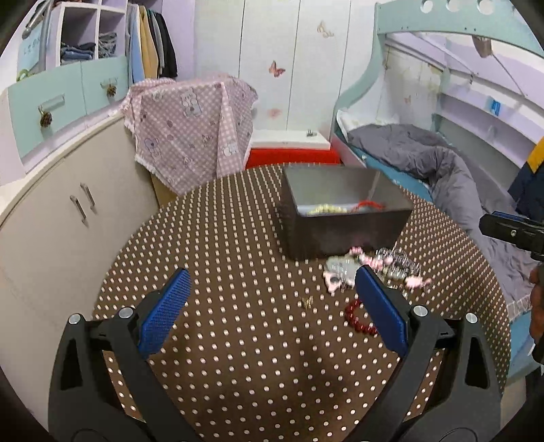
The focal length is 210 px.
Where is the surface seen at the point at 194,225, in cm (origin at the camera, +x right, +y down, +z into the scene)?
(-10.3, 1.9, 26.0)

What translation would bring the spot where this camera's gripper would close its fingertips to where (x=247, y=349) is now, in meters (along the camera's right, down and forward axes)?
(-0.021, 0.081, 0.016)

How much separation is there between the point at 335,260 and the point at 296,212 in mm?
77

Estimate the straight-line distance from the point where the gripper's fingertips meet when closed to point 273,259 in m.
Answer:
0.100

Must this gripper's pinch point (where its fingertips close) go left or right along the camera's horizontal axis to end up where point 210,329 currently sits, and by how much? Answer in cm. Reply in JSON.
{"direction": "left", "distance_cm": 5.4}

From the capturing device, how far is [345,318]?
17.1 cm

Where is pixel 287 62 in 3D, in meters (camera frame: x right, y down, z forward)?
(0.103, -1.091, 1.273)

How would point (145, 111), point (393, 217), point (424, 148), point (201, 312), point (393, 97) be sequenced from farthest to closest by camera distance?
point (393, 97) → point (424, 148) → point (145, 111) → point (393, 217) → point (201, 312)

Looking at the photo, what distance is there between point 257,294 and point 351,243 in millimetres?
114

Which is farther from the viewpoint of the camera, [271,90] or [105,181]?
[271,90]

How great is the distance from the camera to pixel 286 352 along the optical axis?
14.6 cm

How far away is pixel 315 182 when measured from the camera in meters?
0.272

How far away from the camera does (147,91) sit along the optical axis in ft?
2.367

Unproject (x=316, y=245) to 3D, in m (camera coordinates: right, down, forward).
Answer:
(0.045, 0.037, 0.213)

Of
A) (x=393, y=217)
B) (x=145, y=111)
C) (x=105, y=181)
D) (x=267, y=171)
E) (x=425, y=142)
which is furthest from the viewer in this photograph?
(x=425, y=142)

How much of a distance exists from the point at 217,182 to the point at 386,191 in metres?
0.264

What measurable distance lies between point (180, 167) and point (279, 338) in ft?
3.096

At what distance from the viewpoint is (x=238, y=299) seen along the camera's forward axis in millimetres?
186

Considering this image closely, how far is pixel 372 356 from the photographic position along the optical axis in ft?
0.452

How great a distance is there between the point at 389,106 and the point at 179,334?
2.031 m

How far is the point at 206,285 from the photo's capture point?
0.638 ft

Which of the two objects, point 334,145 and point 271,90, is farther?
point 334,145

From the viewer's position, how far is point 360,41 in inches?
45.06

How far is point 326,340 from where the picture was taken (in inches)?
6.10

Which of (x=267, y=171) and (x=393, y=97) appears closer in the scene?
(x=267, y=171)

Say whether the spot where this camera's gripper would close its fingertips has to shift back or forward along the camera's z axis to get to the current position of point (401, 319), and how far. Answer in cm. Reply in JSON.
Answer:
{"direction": "back", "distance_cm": 6.9}

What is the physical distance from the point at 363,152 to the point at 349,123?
33.2cm
